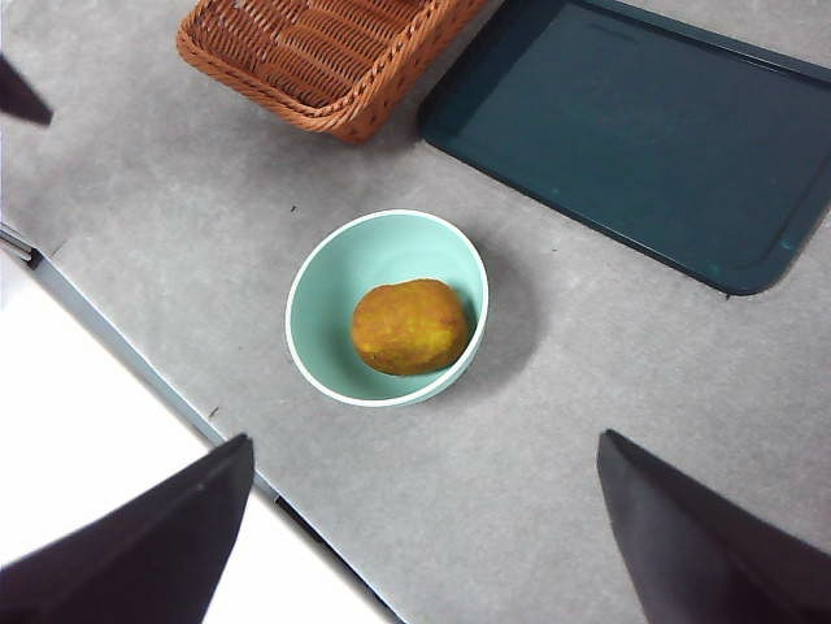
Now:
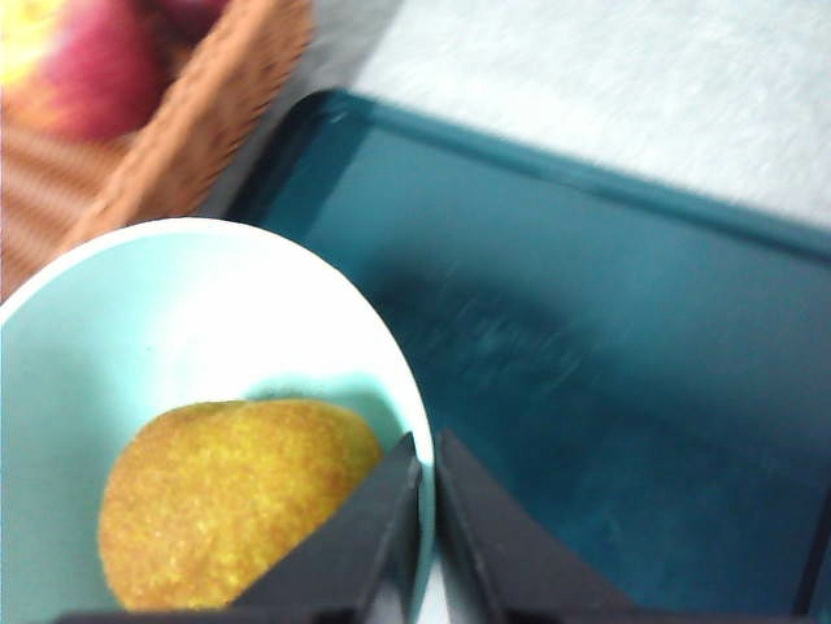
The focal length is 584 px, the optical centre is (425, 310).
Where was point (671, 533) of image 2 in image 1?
[710, 208]
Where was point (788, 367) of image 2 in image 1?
[794, 138]
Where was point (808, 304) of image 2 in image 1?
[813, 110]
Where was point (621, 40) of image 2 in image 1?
out of view
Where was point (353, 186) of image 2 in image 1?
[554, 32]
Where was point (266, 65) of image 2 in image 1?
out of view
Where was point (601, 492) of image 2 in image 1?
[675, 188]
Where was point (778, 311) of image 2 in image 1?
[795, 111]
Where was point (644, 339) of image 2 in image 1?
[715, 120]
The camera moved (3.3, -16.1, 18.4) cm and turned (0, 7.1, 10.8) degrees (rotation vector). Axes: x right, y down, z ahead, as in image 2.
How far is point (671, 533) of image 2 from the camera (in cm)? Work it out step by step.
Match in image 1: (710, 208)
Lens distortion: small
Corrected for the turn = (710, 208) rotated by (0, -7.1, -10.8) degrees = (603, 170)
Disparity in y = 170 - 533 = -363 px
Pixels from centre = 170 - 310 = -140 px
Depth = (focal length * move down - pixels from centre * move ahead) / disparity = (584 * (-16.1) - (-140) * 18.4) / (-363) = (-9402.4 - (-2576)) / (-363) = -6826.4 / (-363) = 18.8 cm
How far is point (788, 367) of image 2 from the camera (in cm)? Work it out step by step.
Match in image 1: (794, 138)
Lens distortion: small
Corrected for the turn = (794, 138) rotated by (0, -7.1, -10.8) degrees = (665, 93)
Disparity in y = 93 - 367 = -274 px
Pixels from centre = 93 - 310 = -217 px
Depth = (focal length * move down - pixels from centre * move ahead) / disparity = (584 * (-16.1) - (-217) * 18.4) / (-274) = (-9402.4 - (-3992.8)) / (-274) = -5409.6 / (-274) = 19.7 cm
